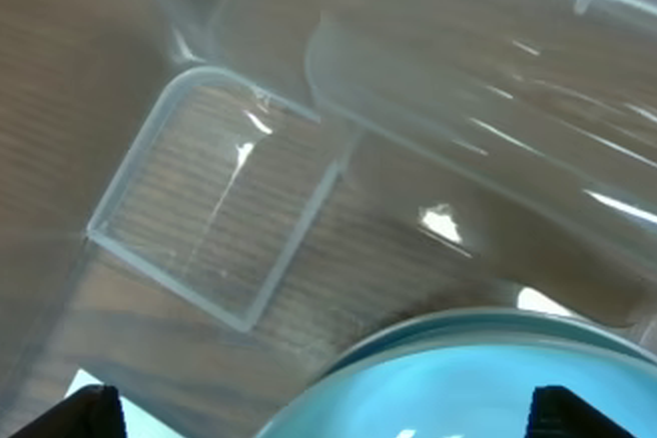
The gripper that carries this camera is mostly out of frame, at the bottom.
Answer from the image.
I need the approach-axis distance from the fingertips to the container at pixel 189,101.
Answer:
Close to 15.8 cm.
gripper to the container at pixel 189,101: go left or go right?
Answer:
Should be left.
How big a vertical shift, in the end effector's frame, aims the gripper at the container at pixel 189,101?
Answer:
Move 0.1 cm up.
